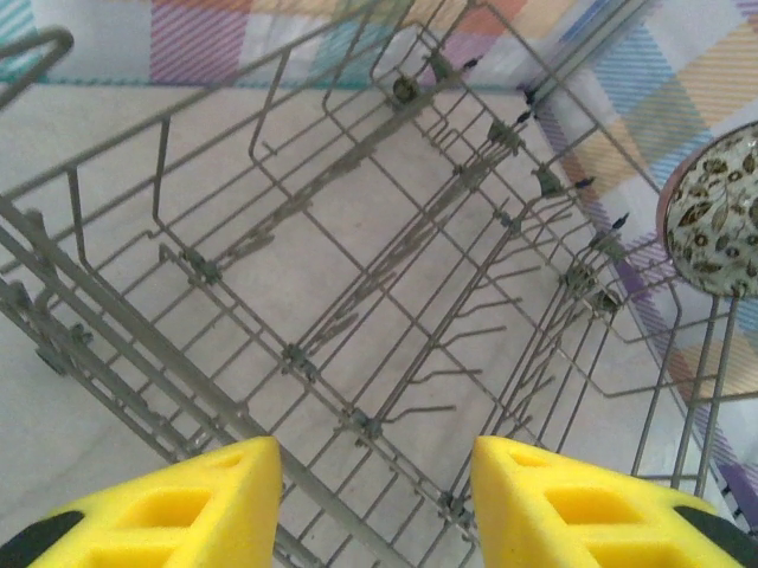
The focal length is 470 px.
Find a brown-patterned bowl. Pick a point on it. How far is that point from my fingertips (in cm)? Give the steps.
Where the fingertips would meet: at (376, 461), depth ≈ 9.3 cm
Brown-patterned bowl: at (706, 215), depth ≈ 30.3 cm
Forward = object depth − fingertip depth = 30.3 − 9.3 = 21.0 cm
Right of the fingertips ≈ 21.9 cm
Down from the fingertips ≈ -8.1 cm
Distance = √(forward² + right² + down²) = √(21.0² + 21.9² + (-8.1)²) = 31.4 cm
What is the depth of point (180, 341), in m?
0.379
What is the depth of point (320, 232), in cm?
47.8
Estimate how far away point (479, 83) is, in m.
0.706
